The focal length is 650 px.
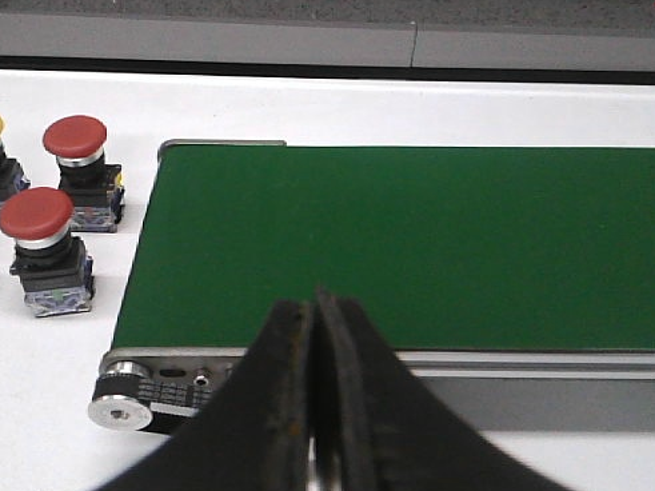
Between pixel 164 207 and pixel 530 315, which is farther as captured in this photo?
pixel 164 207

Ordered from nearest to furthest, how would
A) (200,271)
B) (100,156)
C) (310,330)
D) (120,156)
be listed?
(310,330)
(200,271)
(100,156)
(120,156)

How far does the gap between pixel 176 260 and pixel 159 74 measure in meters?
0.305

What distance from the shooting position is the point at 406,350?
0.308 meters

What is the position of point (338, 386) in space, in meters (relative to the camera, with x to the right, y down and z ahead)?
(0.001, 0.020, 0.094)

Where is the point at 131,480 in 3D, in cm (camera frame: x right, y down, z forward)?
(-1.9, 2.3, 6.5)

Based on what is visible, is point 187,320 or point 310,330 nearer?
point 310,330

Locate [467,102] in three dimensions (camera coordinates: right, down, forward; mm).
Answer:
(122, -125, 564)

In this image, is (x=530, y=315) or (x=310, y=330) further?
(x=530, y=315)

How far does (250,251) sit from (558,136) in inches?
12.18

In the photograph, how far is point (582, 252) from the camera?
0.351 meters

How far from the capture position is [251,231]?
1.166 ft

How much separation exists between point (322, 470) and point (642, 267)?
0.285 metres

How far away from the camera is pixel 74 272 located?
37.3cm

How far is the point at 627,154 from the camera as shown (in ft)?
1.346

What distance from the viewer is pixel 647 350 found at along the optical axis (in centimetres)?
31.2

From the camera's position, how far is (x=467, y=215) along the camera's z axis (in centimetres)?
36.9

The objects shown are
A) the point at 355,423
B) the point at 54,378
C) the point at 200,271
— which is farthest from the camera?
the point at 54,378

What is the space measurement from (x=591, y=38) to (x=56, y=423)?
1.647 ft

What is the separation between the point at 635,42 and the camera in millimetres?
561

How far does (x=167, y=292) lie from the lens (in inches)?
12.77

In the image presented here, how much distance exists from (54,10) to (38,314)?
0.290 meters

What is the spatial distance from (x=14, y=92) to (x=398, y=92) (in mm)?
333
